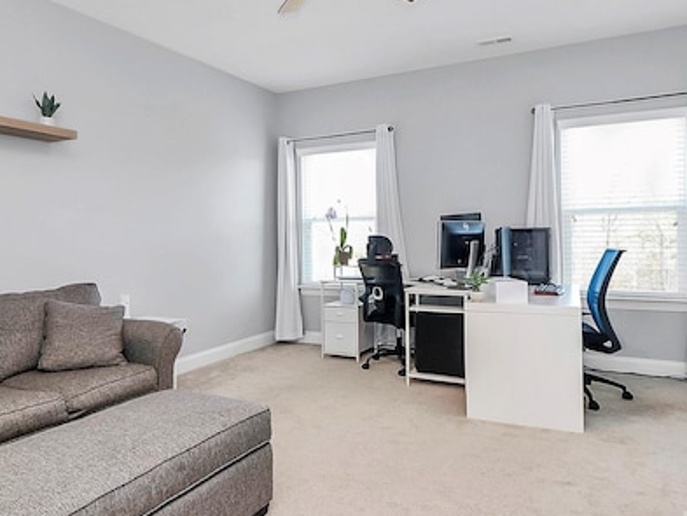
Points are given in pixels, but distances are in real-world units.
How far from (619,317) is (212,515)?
13.0 feet

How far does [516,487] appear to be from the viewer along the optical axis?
2672 millimetres

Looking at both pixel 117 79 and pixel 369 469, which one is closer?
pixel 369 469

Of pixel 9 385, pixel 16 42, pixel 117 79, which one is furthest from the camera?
pixel 117 79

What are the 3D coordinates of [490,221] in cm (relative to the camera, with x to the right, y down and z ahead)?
(133, -34, 517)

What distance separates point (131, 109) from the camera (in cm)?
421

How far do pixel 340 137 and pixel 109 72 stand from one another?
2.49m

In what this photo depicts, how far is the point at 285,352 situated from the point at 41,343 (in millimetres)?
2863

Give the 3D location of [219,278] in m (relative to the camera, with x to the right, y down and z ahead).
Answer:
(-1.19, 0.20, 5.19)

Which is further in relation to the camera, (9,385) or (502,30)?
(502,30)

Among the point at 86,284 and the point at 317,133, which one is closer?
the point at 86,284

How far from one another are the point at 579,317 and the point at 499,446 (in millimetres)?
882

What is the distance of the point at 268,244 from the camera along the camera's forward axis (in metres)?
5.97

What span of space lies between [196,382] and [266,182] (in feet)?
7.85

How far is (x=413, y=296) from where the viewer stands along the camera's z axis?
490 centimetres

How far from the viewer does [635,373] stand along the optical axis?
4770 mm

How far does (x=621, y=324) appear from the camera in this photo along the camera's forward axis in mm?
4810

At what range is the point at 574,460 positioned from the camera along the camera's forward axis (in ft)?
9.80

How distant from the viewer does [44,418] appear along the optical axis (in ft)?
8.00

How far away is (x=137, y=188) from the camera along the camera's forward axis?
14.0ft

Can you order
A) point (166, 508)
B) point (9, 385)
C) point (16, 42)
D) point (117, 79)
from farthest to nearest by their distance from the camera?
point (117, 79), point (16, 42), point (9, 385), point (166, 508)

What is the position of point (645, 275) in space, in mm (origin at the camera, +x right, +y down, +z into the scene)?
(2468, 137, 4735)

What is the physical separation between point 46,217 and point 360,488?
263 centimetres
